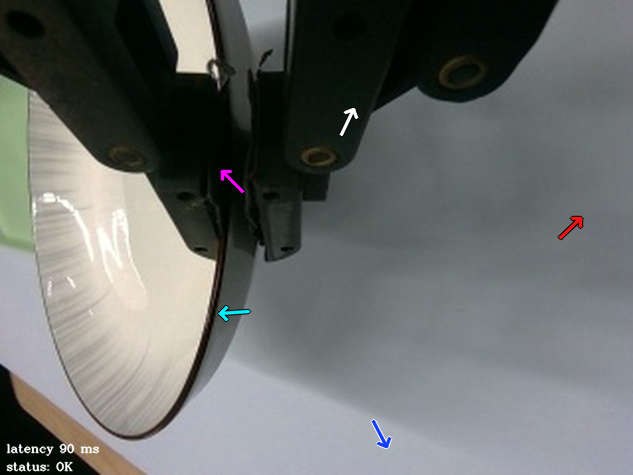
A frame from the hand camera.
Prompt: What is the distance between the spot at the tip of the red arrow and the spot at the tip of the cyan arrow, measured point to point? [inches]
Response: about 5.0 inches

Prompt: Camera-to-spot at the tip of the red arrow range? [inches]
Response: about 5.9 inches

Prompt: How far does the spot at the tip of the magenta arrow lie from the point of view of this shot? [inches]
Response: about 3.3 inches

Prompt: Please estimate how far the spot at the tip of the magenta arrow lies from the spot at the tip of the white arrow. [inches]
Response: about 1.3 inches

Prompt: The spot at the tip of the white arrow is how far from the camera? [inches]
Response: about 2.4 inches

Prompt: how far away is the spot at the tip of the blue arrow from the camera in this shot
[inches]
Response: about 8.7 inches

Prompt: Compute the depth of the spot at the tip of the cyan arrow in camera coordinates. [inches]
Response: about 3.8 inches

